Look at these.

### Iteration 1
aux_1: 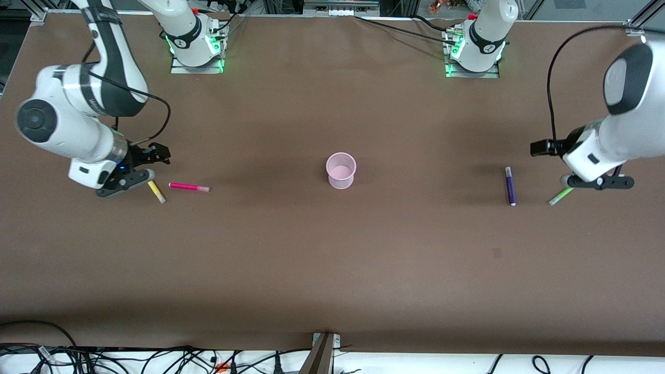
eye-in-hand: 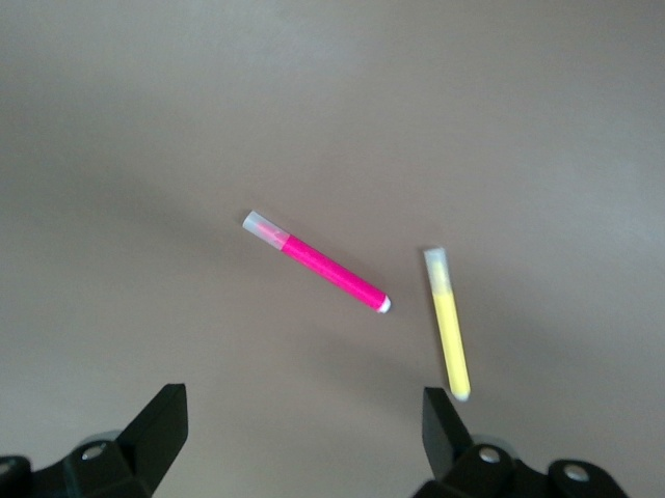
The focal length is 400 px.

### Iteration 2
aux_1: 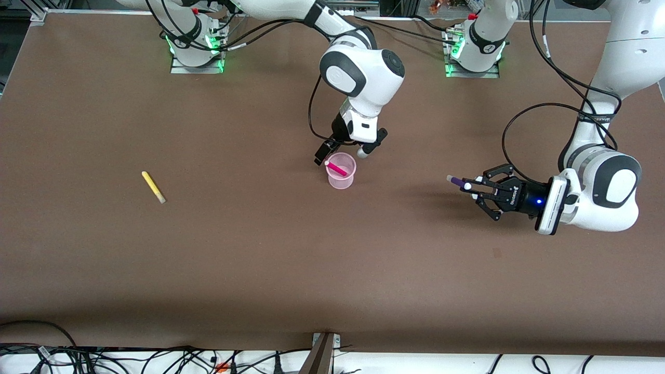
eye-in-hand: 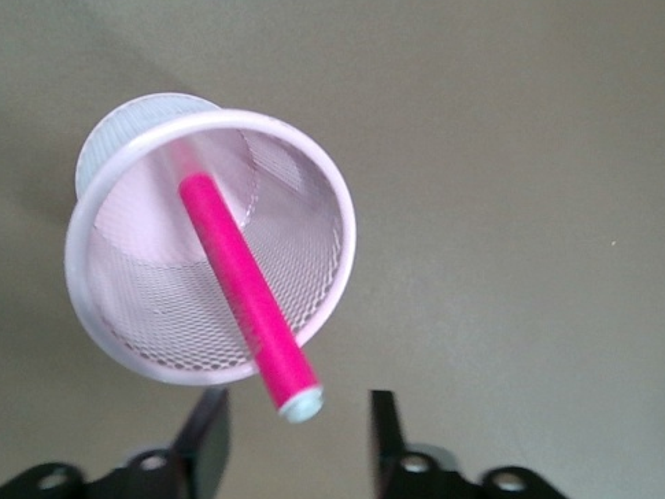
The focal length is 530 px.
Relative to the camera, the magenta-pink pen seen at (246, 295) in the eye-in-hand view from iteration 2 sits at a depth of 16.4 cm.

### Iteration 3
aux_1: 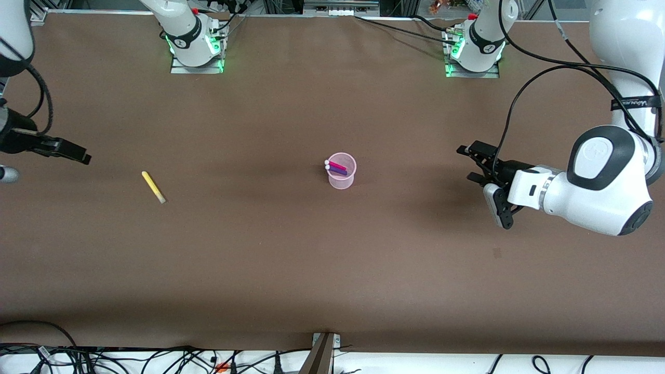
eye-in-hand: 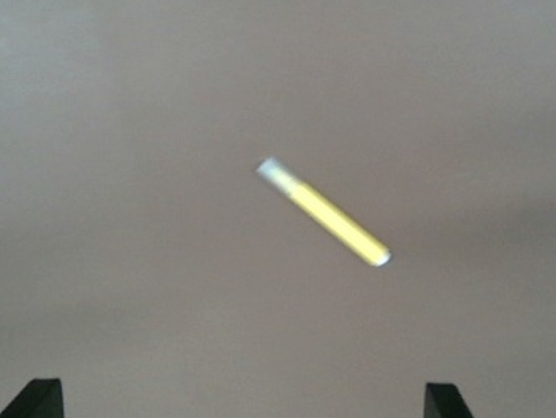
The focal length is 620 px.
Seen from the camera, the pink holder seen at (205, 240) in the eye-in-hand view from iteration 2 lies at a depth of 18.4 cm.
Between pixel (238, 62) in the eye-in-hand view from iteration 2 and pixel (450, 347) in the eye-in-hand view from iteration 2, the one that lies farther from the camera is pixel (450, 347) in the eye-in-hand view from iteration 2.
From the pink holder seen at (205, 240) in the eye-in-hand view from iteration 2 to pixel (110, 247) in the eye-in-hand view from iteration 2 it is 7.5 cm.
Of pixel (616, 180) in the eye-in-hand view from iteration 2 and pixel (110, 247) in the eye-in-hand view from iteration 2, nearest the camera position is pixel (110, 247) in the eye-in-hand view from iteration 2.
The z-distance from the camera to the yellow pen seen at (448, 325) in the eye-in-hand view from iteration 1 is 32.2 cm.
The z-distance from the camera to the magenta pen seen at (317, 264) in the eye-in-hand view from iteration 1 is 31.7 cm.
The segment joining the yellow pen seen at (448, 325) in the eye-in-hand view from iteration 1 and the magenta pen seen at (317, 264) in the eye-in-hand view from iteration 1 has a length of 11.6 cm.
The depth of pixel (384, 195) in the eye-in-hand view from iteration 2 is 29.9 cm.
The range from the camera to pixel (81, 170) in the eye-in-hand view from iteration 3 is 51.6 cm.
